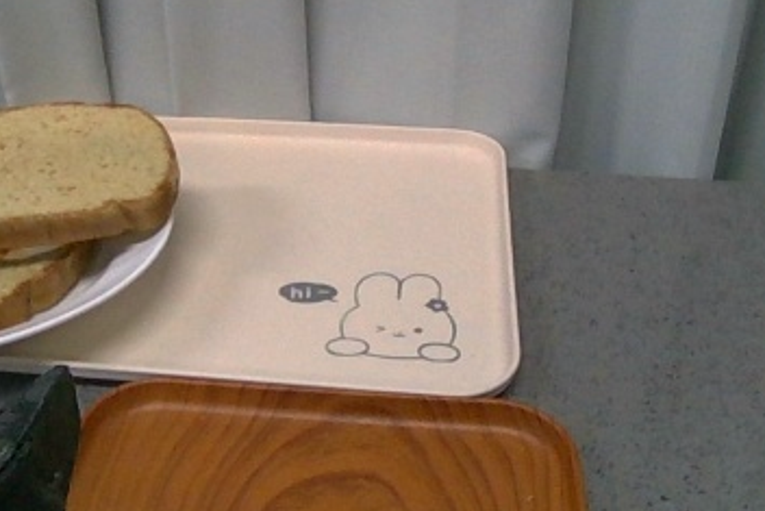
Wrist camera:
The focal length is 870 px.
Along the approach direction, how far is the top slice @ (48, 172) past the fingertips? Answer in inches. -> 12.9 in
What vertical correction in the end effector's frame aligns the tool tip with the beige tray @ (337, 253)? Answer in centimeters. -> down by 22.5 cm
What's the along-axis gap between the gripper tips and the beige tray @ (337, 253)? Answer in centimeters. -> 36.1 cm
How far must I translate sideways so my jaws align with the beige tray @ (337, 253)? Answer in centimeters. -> left by 1.5 cm
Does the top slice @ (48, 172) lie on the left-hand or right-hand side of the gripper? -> left
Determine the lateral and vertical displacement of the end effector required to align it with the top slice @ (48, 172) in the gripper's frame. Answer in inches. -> left by 6.6 in; down by 6.0 in
